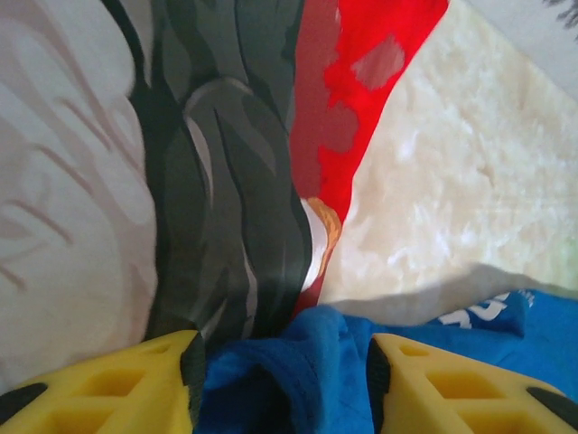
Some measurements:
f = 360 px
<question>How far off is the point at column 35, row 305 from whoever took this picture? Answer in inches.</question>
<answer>About 2.4 in.</answer>
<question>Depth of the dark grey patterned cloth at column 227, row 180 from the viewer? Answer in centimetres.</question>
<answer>About 9.1 cm.</answer>
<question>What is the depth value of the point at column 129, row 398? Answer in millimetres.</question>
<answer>About 60 mm.</answer>
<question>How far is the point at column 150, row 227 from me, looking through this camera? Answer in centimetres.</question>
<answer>About 7.7 cm.</answer>
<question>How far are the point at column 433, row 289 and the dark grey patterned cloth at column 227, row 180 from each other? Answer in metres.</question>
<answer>About 0.195 m.</answer>
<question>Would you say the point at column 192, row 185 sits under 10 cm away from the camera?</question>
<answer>Yes.</answer>
